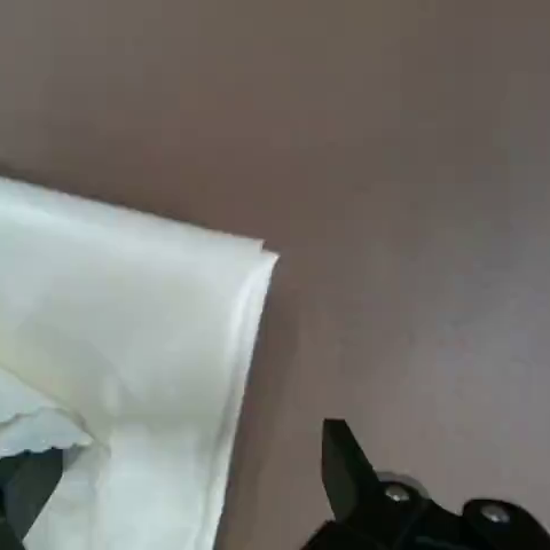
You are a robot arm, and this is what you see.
Measured at the fingertips, my distance to the cloth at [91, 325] is 0.050 metres.
